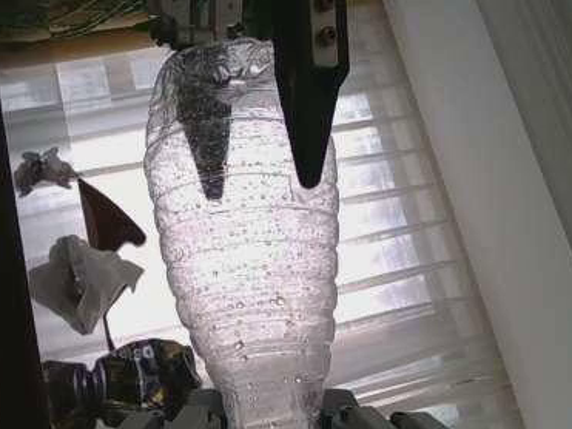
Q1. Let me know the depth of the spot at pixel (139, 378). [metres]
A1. 0.54

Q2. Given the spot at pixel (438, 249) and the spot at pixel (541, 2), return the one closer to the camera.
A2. spot at pixel (541, 2)

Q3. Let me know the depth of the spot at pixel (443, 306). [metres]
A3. 2.17

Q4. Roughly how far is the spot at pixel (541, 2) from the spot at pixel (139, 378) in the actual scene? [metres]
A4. 1.57

